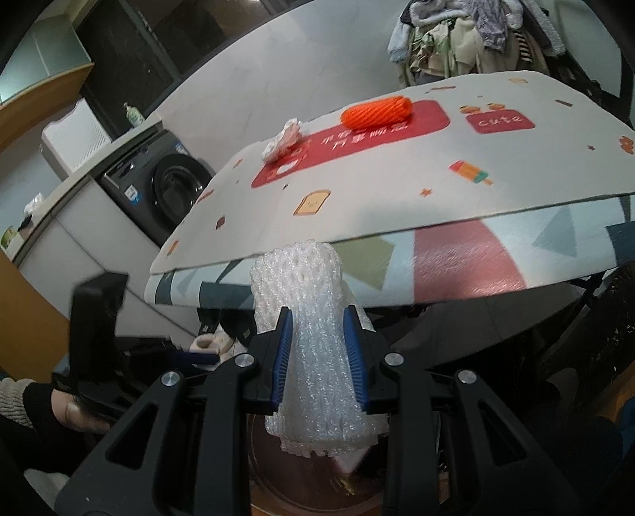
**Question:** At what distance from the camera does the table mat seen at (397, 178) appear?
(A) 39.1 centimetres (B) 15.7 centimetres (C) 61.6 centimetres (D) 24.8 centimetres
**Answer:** D

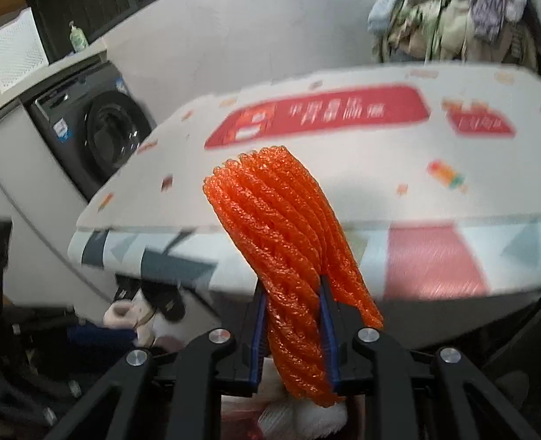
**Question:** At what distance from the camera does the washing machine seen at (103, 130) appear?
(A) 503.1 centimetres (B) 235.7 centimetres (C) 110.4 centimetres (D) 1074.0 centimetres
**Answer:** C

